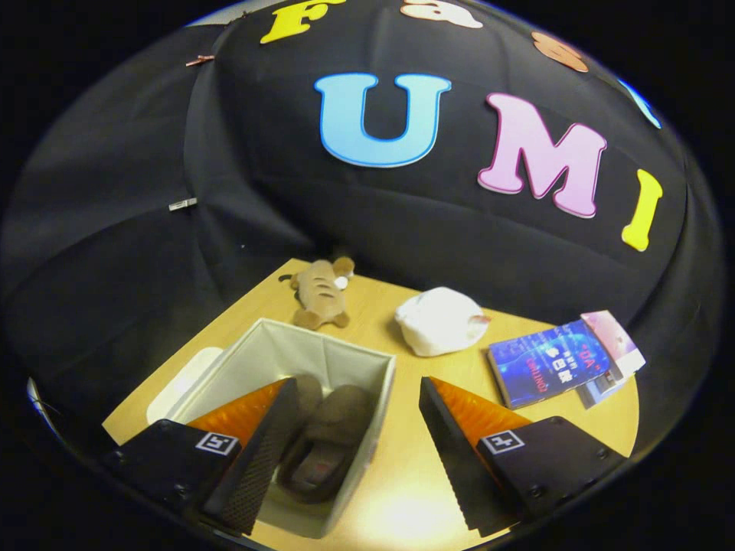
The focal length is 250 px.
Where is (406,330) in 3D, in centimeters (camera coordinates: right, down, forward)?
(7.3, 11.9, 45.5)

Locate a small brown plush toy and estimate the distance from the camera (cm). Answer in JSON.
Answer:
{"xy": [324, 295], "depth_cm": 53.8}

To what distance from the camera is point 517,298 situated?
0.638 metres

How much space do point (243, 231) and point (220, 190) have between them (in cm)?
20.1

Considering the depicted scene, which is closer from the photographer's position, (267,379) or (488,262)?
(267,379)

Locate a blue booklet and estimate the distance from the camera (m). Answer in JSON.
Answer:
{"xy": [550, 368], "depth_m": 0.360}

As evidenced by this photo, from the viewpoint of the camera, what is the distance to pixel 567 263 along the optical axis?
0.537m

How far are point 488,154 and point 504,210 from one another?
0.531 feet

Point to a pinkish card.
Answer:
(615, 341)

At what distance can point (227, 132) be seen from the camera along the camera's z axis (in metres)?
0.637

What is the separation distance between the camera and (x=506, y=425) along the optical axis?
3.05 inches

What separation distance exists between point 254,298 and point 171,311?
44.4 cm

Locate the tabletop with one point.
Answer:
[404,490]

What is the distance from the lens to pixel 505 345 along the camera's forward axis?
0.445 metres

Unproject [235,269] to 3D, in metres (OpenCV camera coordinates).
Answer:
(-0.503, -0.029, 0.867)

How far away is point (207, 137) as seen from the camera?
632 mm

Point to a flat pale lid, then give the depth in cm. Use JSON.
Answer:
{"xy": [182, 383], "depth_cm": 32.6}

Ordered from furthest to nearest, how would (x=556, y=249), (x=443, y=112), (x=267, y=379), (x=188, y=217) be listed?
(x=188, y=217), (x=556, y=249), (x=443, y=112), (x=267, y=379)

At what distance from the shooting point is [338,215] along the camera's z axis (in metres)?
0.697

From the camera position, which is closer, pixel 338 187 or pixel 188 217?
pixel 338 187

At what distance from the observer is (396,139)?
532mm

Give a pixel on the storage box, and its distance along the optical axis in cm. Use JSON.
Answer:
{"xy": [360, 379], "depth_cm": 31.4}

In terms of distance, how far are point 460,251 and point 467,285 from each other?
120 mm
